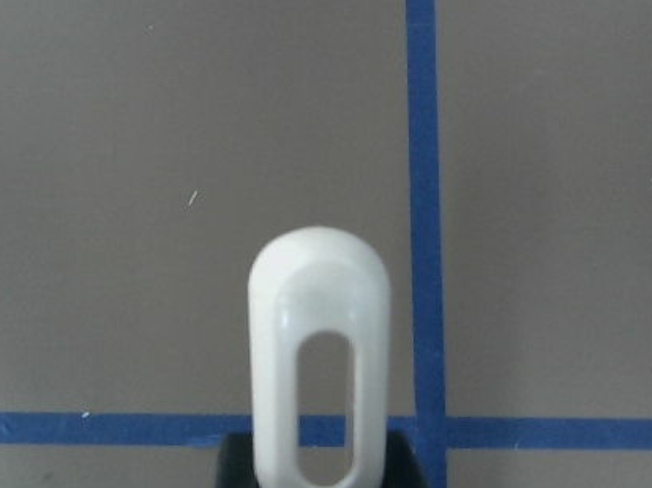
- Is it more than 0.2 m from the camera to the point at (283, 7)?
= yes
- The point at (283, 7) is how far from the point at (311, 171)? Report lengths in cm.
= 5.7
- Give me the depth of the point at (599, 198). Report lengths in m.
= 0.248
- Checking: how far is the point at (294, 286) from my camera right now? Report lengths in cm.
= 13.8
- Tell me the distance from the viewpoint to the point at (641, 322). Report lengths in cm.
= 24.6
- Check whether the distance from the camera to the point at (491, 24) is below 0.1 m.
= no
